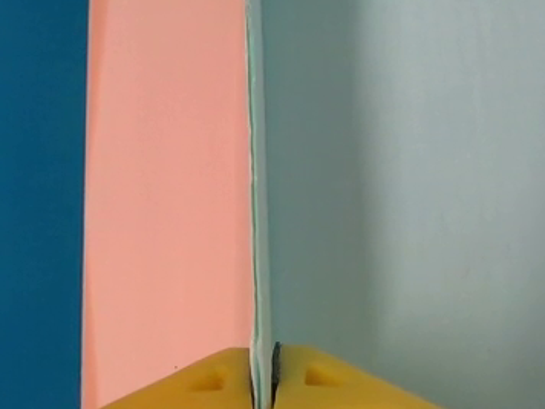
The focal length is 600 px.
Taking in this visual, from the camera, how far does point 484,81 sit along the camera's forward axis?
131mm

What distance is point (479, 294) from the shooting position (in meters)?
0.127

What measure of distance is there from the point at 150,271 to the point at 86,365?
0.083 meters

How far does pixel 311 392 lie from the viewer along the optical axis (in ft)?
0.257

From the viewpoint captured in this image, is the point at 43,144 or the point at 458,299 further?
the point at 43,144

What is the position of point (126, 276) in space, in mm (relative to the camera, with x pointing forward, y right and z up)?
(449, -109, -53)

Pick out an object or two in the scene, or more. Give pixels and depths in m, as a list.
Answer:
- box (487, 189): 0.129 m

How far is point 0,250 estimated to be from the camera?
0.418m

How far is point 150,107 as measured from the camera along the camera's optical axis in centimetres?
43.4

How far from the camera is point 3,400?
1.430 feet

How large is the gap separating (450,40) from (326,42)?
1.09 inches

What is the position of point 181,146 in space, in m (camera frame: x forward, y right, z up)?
(0.446, -0.068, 0.044)

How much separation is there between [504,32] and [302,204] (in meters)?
0.060

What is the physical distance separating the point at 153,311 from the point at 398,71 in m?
0.367

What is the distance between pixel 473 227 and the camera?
0.128m

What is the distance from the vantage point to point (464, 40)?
0.132m

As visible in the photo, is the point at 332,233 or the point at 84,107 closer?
the point at 332,233
